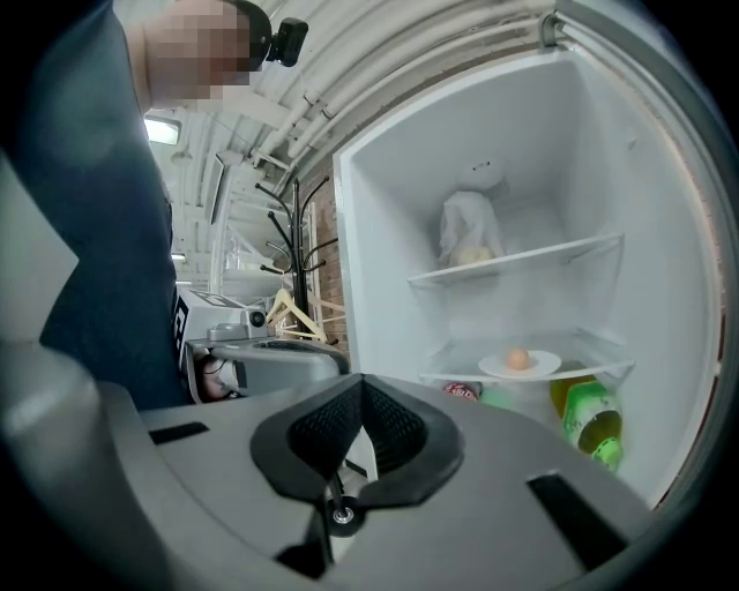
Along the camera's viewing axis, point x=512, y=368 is 24.7 centimetres out.
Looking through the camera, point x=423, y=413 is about 6.3 centimetres away.
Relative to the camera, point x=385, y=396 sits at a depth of 8.4 centimetres.
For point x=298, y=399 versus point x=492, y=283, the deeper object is point x=492, y=283.
